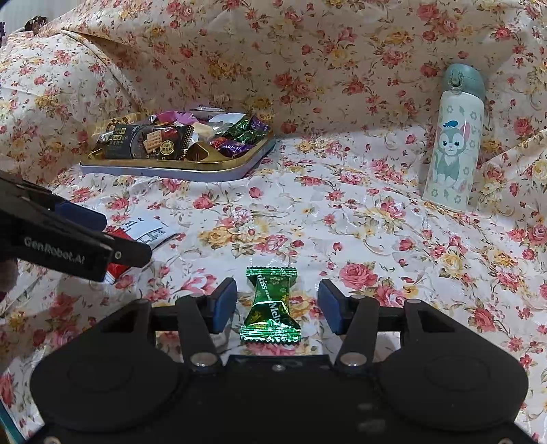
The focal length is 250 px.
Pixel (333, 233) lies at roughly 21.6 centimetres from the camera.
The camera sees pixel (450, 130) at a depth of 24.1 centimetres.
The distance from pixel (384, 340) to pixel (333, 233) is 10.8 centimetres.
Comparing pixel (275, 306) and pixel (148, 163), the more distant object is pixel (148, 163).
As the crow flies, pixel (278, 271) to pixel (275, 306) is 3.0 centimetres.
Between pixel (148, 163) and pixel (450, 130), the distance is 36.7 centimetres.
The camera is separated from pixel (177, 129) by 28.7 centimetres.
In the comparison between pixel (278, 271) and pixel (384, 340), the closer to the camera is pixel (384, 340).
